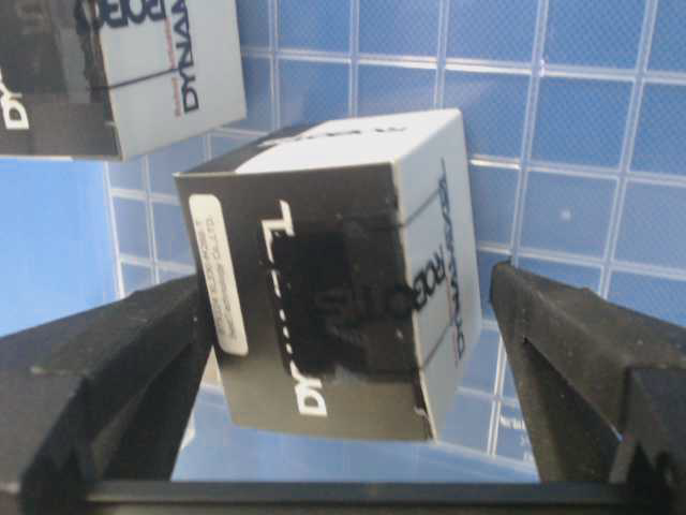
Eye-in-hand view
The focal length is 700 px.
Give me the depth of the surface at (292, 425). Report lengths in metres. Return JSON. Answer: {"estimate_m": 0.142}
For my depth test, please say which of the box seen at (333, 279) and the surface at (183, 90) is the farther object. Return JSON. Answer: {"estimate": "surface at (183, 90)"}
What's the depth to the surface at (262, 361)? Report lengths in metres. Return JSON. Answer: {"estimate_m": 0.139}
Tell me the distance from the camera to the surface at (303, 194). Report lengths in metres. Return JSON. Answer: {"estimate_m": 0.120}
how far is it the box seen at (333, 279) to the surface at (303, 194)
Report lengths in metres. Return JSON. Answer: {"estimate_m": 0.016}
